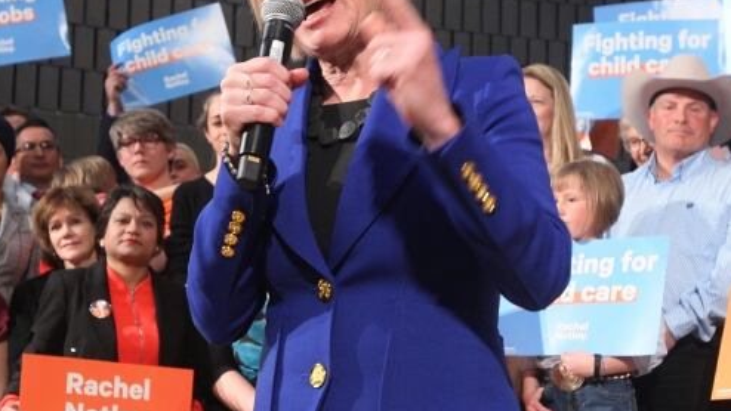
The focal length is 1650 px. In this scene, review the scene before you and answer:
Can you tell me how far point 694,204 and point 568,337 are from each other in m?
0.67

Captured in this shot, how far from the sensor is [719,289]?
15.1ft

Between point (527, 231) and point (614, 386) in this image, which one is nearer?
point (527, 231)

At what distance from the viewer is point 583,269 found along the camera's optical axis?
447cm

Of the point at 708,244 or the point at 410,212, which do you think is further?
the point at 708,244

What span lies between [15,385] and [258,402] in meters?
3.13

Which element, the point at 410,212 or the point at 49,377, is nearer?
the point at 410,212

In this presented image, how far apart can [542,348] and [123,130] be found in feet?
7.09

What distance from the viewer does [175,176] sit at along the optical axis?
251 inches

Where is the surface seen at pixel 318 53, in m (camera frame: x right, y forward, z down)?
(-0.05, 1.91, -0.18)

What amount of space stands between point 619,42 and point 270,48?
16.8 ft

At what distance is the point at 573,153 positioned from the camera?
5243mm

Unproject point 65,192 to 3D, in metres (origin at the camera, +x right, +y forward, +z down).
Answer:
(-0.97, 5.33, -0.04)

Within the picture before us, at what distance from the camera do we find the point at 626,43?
6.71 m

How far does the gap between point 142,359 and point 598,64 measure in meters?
2.74

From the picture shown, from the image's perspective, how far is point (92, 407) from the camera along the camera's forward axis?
14.9 feet

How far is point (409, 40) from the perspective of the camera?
5.33 ft

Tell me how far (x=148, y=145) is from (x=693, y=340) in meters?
2.22

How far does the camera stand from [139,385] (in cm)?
459

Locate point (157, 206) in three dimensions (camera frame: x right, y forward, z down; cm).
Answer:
(-63, 502, 0)

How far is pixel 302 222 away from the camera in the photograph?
5.84 ft
